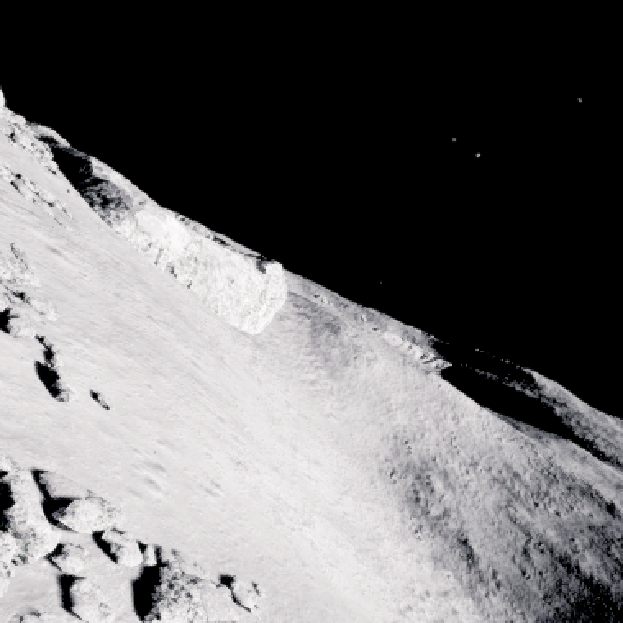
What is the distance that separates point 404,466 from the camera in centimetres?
5430

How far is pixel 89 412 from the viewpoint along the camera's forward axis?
1528 centimetres

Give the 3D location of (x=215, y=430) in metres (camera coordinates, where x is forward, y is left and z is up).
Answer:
(22.56, 3.91, -5.16)

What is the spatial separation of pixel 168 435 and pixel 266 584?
598 cm

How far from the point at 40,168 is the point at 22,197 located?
39.5 ft

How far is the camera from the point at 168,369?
2367 cm

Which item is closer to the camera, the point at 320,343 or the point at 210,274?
the point at 210,274

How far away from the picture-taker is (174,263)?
46.1m

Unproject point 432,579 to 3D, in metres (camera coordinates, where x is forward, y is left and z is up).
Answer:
(35.79, -8.81, -19.55)

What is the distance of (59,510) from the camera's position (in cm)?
1042

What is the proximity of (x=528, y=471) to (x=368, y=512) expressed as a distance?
43841 millimetres

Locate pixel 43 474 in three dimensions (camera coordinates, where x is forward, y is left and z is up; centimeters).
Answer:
(1113, 532, -337)

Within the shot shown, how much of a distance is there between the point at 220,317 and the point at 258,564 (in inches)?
1411

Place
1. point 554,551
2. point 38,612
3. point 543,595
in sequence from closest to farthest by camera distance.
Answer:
point 38,612 < point 543,595 < point 554,551

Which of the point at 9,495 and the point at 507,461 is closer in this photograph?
the point at 9,495

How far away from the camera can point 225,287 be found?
165 ft

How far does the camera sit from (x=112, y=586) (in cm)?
1000

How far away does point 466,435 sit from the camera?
73.2 meters

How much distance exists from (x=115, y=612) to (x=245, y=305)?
44.0 meters

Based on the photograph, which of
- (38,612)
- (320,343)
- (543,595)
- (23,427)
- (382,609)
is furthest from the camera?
(320,343)

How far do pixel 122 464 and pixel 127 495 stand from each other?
1268mm

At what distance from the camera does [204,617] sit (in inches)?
427

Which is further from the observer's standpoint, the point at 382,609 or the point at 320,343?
the point at 320,343
